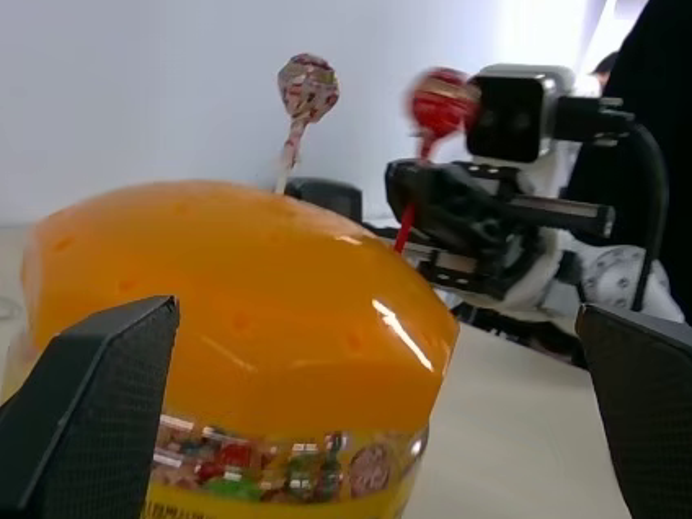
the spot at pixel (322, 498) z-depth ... 15.8 centimeters.
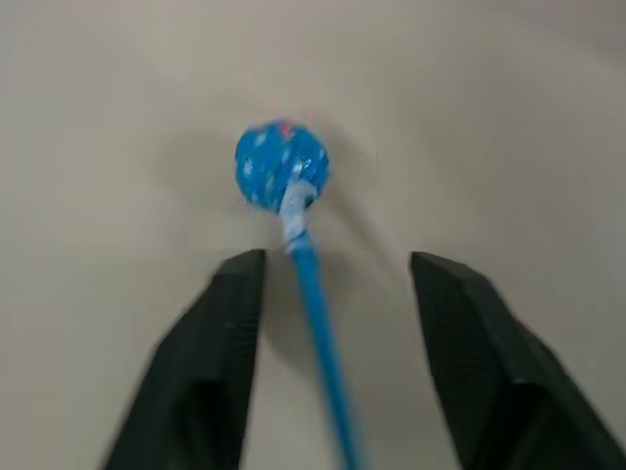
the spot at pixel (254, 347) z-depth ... 8.1 centimeters.
